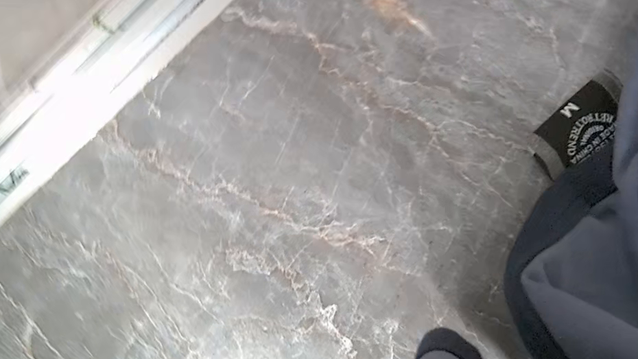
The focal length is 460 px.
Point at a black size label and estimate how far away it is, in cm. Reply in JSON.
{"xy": [576, 126], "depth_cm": 17.8}
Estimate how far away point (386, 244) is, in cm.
18.6
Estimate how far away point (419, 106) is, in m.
0.19
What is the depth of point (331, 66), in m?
0.19
